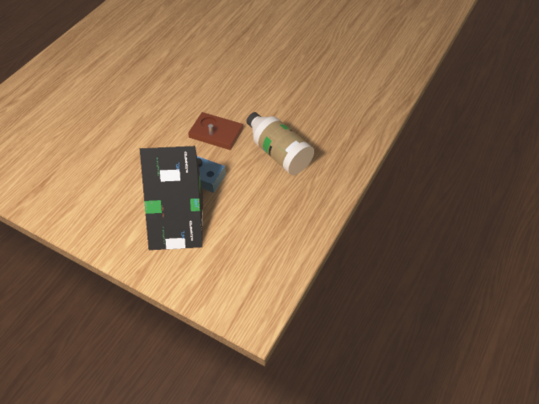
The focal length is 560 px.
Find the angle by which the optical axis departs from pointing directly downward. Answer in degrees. approximately 37°
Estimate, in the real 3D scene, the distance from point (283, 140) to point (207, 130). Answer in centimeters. approximately 17.7 cm
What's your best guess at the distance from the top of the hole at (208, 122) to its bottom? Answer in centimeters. approximately 0.6 cm
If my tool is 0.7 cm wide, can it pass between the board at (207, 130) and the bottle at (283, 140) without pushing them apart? yes
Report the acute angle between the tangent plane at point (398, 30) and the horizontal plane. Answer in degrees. approximately 0°
